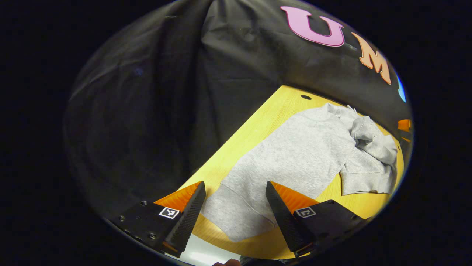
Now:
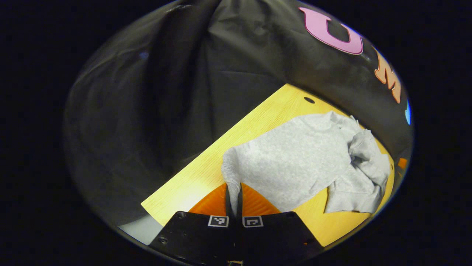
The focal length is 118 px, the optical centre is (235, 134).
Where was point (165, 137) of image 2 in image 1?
[171, 145]
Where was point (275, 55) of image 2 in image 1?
[266, 59]
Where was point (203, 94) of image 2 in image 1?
[205, 102]
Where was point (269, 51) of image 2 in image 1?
[260, 56]
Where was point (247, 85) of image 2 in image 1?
[245, 91]
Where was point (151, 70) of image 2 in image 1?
[154, 81]
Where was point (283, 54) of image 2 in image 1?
[273, 57]
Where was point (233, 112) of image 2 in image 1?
[236, 118]
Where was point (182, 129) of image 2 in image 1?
[187, 138]
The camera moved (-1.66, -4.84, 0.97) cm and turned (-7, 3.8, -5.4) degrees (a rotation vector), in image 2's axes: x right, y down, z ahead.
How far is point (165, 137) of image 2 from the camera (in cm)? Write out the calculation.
Match in image 1: (171, 145)
Lens distortion: too large to triangulate
Depth by eye: about 48.5 cm
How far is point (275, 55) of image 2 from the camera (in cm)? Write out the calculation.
Match in image 1: (266, 59)
Lens distortion: too large to triangulate
Depth by eye: about 43.2 cm
